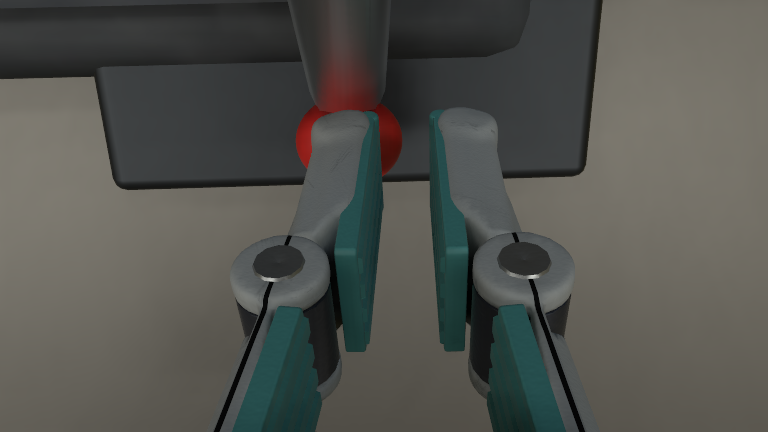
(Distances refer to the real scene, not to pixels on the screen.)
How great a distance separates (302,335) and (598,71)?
0.470ft

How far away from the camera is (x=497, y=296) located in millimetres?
98

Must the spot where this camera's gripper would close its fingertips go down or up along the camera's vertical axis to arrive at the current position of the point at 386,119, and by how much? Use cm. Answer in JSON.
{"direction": "up", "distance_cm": 1.9}

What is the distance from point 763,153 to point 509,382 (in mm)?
167

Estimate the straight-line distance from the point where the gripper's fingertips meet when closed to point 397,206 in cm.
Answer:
8.1

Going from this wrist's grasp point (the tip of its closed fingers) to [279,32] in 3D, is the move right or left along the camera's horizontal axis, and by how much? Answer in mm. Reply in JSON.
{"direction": "left", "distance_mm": 29}

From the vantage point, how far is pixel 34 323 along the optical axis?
0.751 feet

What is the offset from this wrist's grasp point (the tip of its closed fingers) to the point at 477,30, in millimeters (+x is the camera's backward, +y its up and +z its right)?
(-32, 42, 19)

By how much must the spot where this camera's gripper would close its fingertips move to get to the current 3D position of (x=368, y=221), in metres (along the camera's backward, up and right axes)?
(0.018, -0.004, -0.007)

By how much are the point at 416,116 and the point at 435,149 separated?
5.2 centimetres

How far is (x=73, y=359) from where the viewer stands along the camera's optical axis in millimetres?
235

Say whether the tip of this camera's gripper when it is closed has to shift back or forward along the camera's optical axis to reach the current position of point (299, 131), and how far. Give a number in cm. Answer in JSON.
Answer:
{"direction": "forward", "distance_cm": 2.6}

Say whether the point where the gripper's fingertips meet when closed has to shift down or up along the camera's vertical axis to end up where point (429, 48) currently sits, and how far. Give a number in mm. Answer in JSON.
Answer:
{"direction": "up", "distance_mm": 38}

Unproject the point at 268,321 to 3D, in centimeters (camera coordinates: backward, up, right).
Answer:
(-9.7, -1.5, -1.6)

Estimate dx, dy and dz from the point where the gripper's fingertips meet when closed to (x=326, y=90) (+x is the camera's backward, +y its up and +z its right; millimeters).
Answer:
(-7, 23, -16)

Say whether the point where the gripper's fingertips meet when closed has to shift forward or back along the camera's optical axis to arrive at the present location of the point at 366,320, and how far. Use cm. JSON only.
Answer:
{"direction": "back", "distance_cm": 2.0}

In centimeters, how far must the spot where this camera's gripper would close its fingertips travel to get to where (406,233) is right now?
8.5

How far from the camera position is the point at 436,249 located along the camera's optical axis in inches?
4.96

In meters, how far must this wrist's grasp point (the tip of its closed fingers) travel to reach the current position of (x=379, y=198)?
0.007

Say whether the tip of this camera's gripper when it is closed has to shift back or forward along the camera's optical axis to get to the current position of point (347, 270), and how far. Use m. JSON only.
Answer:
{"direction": "back", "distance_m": 0.027}
